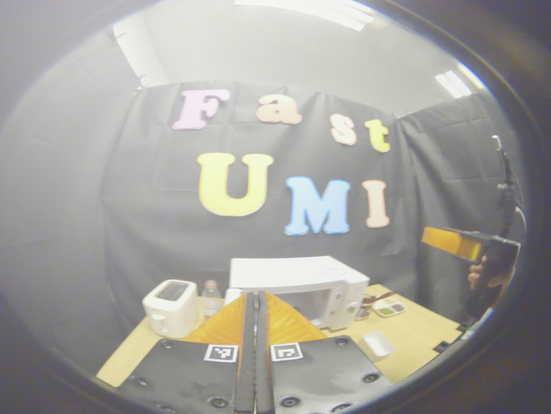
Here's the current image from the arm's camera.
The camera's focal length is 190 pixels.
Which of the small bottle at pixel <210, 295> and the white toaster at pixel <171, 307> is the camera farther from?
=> The small bottle.
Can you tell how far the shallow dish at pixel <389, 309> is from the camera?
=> 61.7 cm.
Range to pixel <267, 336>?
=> 7.5 cm.
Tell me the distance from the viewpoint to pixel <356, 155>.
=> 101.4 cm.
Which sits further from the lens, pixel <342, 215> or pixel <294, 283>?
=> Pixel <342, 215>.
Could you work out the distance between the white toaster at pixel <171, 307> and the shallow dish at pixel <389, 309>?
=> 90.4 cm.
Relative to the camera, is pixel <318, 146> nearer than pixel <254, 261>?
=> No.
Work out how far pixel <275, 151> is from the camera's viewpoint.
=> 91.4 cm.
